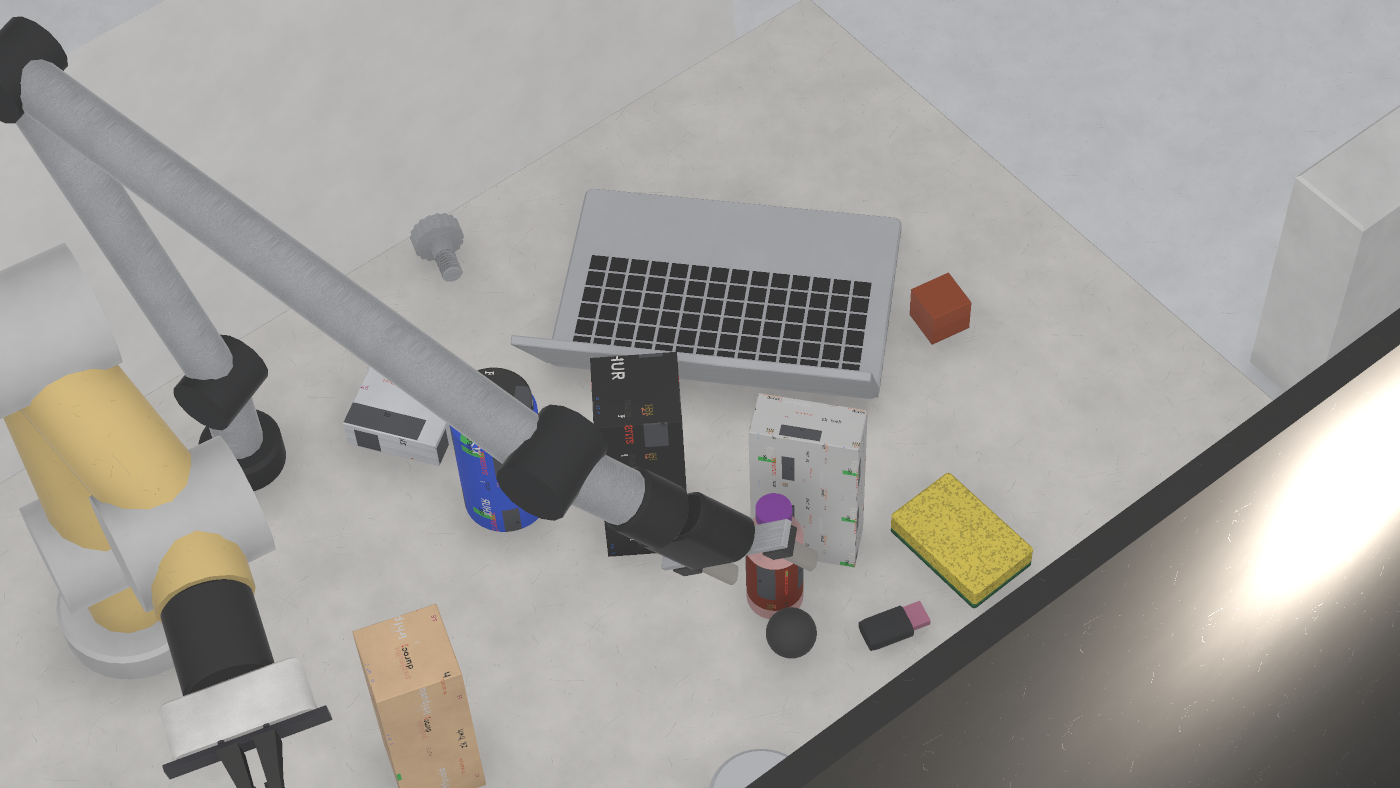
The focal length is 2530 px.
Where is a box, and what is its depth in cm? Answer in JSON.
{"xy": [812, 469], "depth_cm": 206.8}
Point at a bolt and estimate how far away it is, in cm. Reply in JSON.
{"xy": [439, 243], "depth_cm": 235.8}
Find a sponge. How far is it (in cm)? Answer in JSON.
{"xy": [961, 540], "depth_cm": 215.9}
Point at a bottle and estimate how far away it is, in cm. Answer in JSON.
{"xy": [769, 575], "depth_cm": 209.2}
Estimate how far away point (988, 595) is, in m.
2.151
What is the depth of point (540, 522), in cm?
221.4
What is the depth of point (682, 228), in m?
2.387
